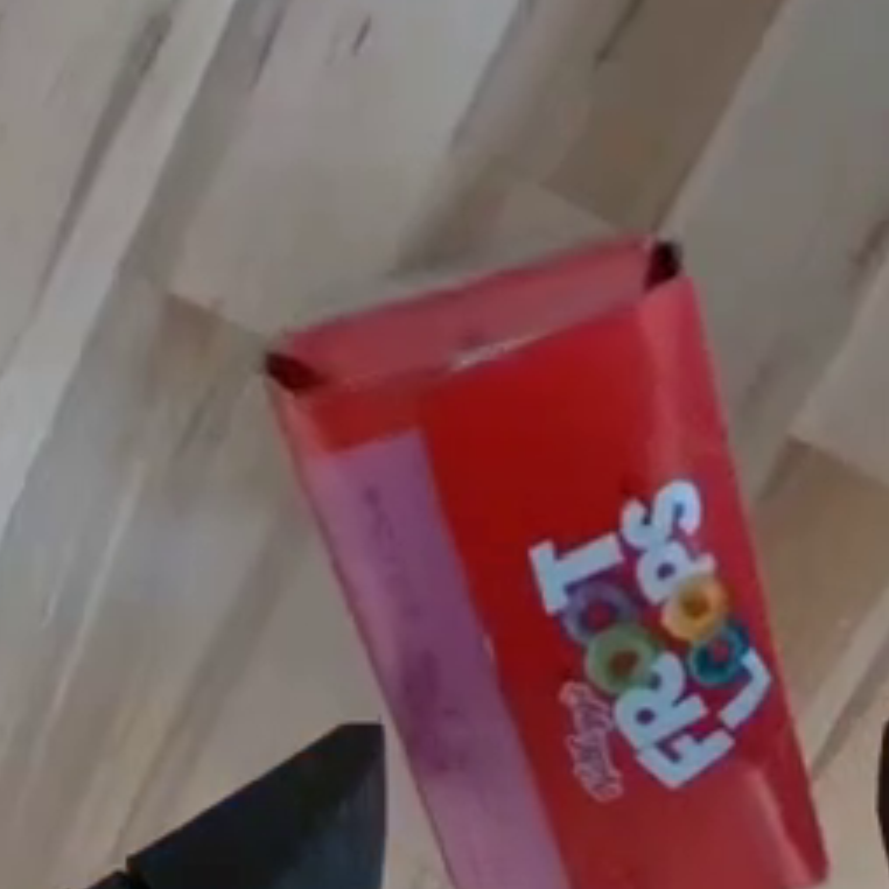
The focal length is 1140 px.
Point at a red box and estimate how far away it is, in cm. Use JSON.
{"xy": [498, 411], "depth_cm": 10.0}
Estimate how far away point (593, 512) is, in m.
0.104
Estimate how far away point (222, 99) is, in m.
0.205
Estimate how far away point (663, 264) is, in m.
0.105
